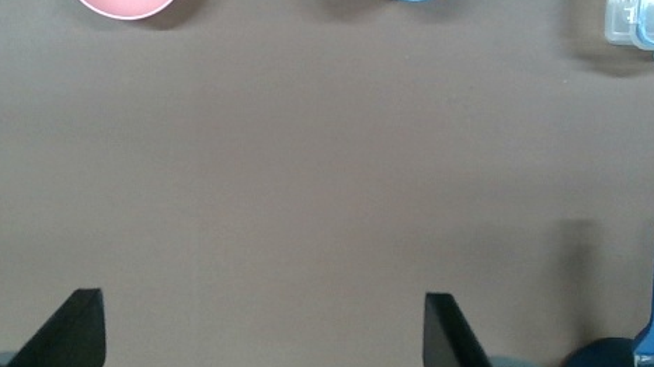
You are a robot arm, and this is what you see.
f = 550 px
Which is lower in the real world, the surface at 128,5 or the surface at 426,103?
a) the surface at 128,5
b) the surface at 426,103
b
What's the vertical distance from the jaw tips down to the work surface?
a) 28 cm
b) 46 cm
b
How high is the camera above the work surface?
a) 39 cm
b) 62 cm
b
